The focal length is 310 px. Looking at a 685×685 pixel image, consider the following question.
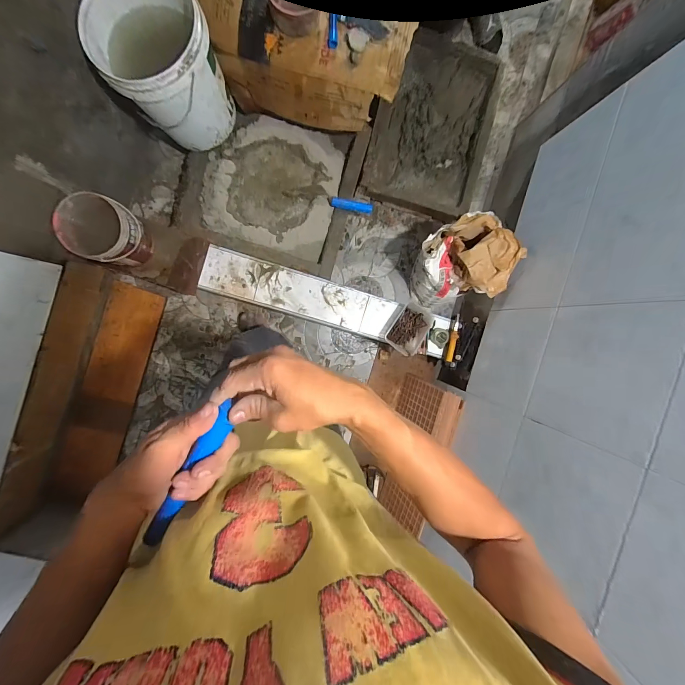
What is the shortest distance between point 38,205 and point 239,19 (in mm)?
769

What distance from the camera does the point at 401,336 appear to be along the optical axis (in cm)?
114.2

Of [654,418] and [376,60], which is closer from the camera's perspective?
[654,418]

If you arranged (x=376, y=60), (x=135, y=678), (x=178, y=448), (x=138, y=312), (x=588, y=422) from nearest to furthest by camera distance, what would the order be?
(x=135, y=678), (x=178, y=448), (x=588, y=422), (x=376, y=60), (x=138, y=312)

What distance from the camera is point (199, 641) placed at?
0.187m

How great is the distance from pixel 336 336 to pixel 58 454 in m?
1.112

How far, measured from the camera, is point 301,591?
0.217 m

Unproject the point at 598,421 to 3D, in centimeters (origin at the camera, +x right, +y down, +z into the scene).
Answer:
(51.8, 16.0, 63.4)

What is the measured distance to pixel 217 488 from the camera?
13.36 inches

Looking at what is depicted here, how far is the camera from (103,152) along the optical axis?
1005mm

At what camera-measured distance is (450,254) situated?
1.031 m

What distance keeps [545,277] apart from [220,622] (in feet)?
3.241

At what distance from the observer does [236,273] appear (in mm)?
1101

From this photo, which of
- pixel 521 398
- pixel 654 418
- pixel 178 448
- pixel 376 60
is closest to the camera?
pixel 178 448

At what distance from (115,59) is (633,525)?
5.161ft

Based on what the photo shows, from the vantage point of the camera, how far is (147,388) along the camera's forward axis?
1256 millimetres

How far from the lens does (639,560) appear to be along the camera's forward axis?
1.616ft

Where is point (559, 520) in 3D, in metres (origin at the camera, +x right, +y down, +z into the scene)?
(0.441, 0.362, 0.636)

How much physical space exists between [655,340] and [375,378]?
88.2 cm

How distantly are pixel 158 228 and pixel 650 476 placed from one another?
1.376 meters

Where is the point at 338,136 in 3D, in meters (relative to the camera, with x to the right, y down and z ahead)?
(-0.014, -0.779, 1.182)

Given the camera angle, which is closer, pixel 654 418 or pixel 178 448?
pixel 178 448
